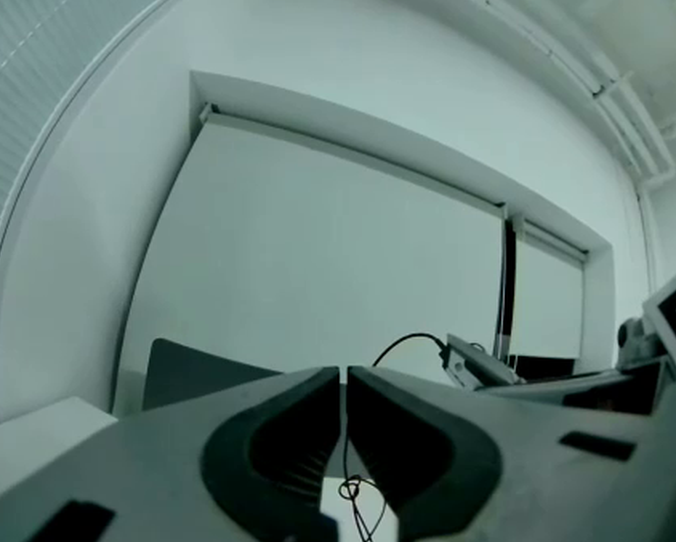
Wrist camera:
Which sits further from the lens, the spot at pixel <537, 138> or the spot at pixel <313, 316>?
The spot at pixel <537, 138>

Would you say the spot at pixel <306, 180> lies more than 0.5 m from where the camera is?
Yes

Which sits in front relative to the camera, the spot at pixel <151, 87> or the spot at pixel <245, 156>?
The spot at pixel <151, 87>

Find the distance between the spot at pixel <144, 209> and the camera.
0.584 m

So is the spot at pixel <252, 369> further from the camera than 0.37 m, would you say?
Yes

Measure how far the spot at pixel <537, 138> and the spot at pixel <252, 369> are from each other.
1.428 m

